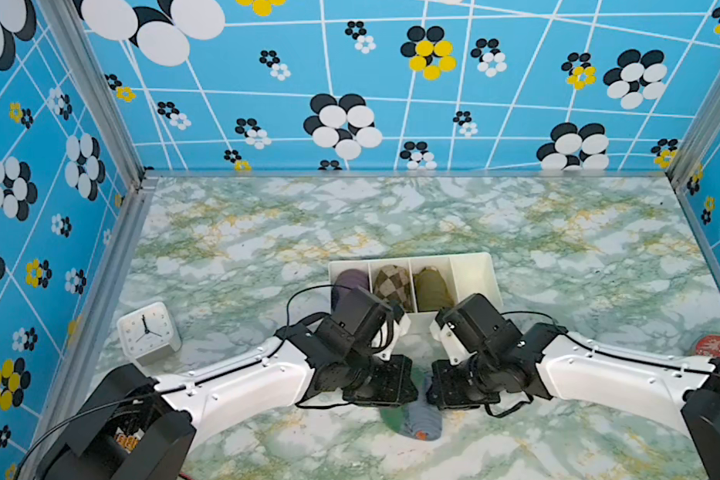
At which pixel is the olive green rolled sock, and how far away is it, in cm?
(431, 293), 97.3 cm
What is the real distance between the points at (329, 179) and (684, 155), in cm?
75.2
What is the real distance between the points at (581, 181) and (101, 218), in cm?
100.2
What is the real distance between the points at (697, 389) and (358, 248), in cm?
69.2
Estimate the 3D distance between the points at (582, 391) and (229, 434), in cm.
54.3
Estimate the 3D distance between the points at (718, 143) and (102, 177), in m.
1.233
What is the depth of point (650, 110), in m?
1.137
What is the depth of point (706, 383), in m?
0.489
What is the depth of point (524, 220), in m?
1.151
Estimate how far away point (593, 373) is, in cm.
57.8
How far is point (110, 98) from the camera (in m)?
1.105
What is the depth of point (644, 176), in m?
1.227
